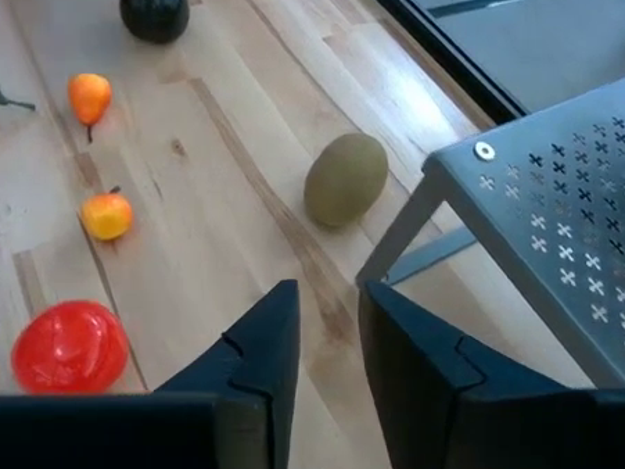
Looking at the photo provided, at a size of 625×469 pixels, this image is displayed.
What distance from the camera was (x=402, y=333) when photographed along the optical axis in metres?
0.078

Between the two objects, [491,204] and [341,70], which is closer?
[491,204]

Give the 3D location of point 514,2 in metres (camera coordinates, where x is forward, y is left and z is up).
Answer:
(2.224, -0.992, 1.140)

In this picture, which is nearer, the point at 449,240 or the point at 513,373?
the point at 513,373

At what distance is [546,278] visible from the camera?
0.567 ft

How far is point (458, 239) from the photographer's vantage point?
343mm

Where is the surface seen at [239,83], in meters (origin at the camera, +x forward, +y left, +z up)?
(0.388, 0.064, 0.130)

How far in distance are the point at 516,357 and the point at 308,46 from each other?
1.057 feet

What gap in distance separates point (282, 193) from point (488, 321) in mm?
170

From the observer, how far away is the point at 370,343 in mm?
96

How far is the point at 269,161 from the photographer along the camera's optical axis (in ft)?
1.149

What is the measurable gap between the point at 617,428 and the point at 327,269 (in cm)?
27.4

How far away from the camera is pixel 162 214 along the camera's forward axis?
12.19 inches

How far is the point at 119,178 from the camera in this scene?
1.042ft

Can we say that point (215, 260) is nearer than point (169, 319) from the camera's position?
No

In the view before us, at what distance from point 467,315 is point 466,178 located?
15.2 cm

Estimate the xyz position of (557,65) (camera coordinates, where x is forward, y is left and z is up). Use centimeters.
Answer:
(200.7, -107.8, 74.1)

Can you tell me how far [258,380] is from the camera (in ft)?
0.201

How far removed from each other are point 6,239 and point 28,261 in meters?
0.023

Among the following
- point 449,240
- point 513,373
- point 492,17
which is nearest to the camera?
point 513,373

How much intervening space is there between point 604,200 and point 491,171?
0.171 feet

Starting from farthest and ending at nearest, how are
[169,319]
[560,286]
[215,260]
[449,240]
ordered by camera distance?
[449,240] → [215,260] → [169,319] → [560,286]

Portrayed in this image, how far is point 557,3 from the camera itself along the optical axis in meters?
2.298
